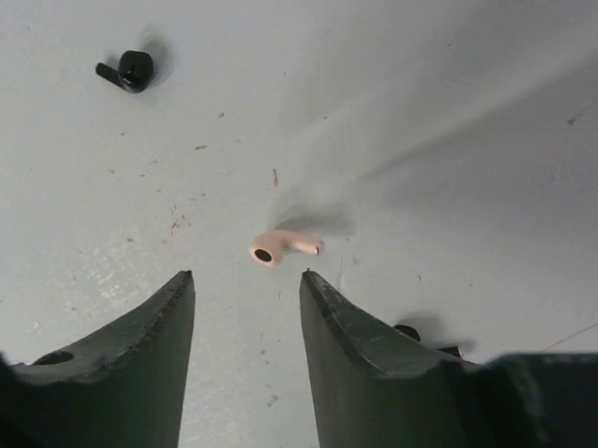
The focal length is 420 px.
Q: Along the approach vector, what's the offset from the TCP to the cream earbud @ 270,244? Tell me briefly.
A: Roughly 0.029 m.
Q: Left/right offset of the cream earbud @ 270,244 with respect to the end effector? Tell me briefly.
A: My estimate is 0.010 m to the right.
